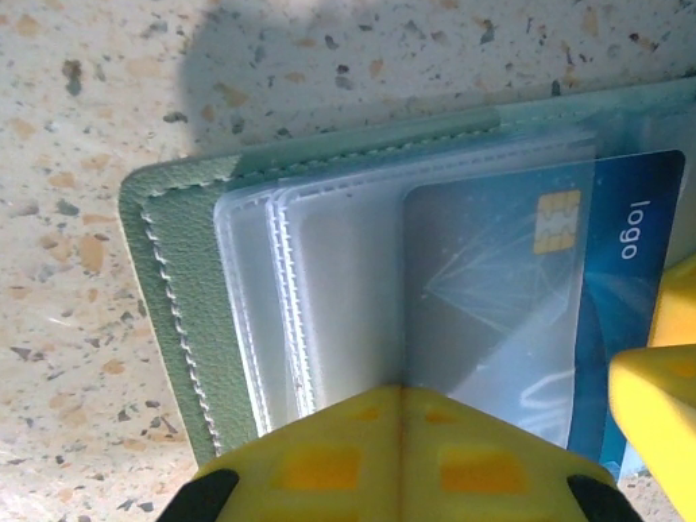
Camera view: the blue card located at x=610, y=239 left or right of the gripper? right
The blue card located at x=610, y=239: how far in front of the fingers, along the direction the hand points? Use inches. 0.6
